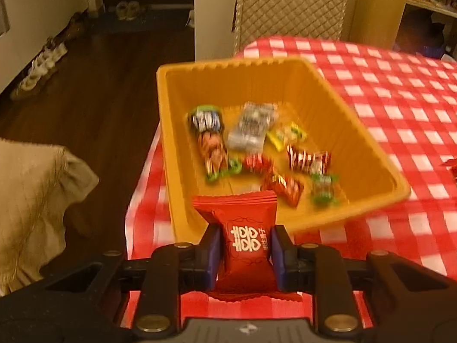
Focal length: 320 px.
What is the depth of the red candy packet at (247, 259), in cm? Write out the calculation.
True size ≈ 4.9 cm
Opposite edges: (235, 195), (255, 296)
Size in pixels = √((255 − 235)² + (296 − 195)²) = 103 px
Distance from the camera = focal length × true size / size in pixels = 320 × 4.9 / 103 = 15.2 cm
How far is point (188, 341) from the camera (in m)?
0.055
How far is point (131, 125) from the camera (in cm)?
156.0
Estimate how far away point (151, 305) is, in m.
0.067
